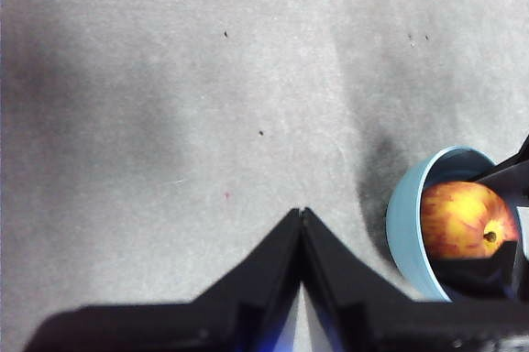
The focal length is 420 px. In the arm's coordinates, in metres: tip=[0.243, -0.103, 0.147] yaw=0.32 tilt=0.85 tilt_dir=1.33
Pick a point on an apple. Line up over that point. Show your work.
Apple: at (465, 219)
Going straight down, the gripper lands at: (175, 259)
Offset right in the picture ≈ 0.171 m
Offset up in the picture ≈ 0.027 m
Picture right, in the arm's axes = (cos(yaw), sin(yaw)) = (cos(0.32), sin(0.32)) = (0.949, 0.315)
Picture up, in the arm's axes = (-sin(yaw), cos(yaw)) = (-0.315, 0.949)
Move = offset right × picture right + offset up × picture up = 0.171 × (0.949, 0.315) + 0.027 × (-0.315, 0.949) = (0.154, 0.079) m
Target = tip + move = (0.243, -0.103) + (0.154, 0.079) = (0.397, -0.024) m
Distance to move = √(0.154² + 0.079²) = 0.173 m
Lined up before moving (within 0.02 m)? 0.173 ≥ 0.02, so no
